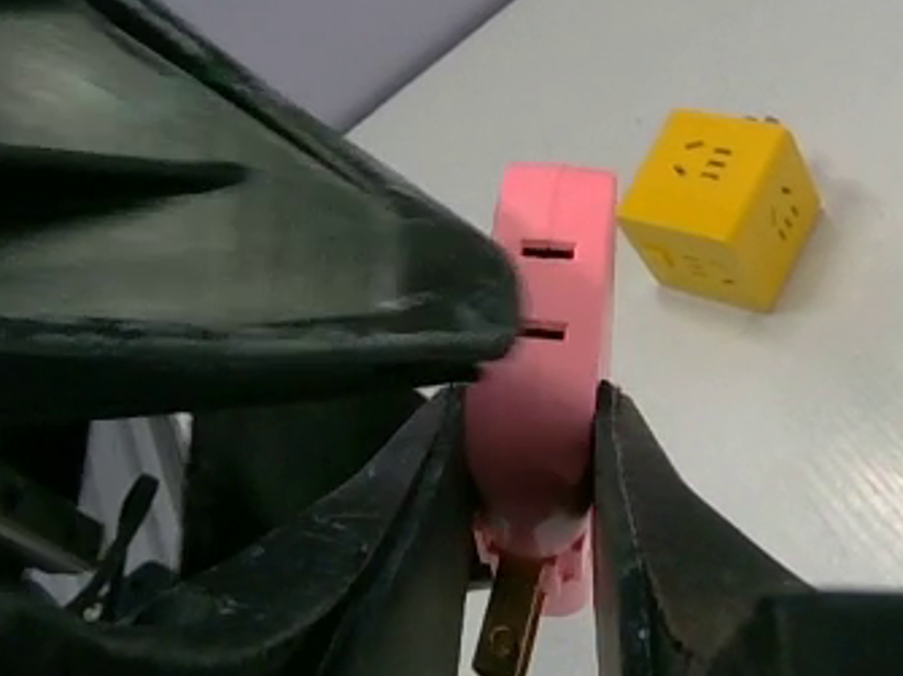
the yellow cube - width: 3 inches
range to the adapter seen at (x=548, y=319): 5 inches
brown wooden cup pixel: Not in this picture
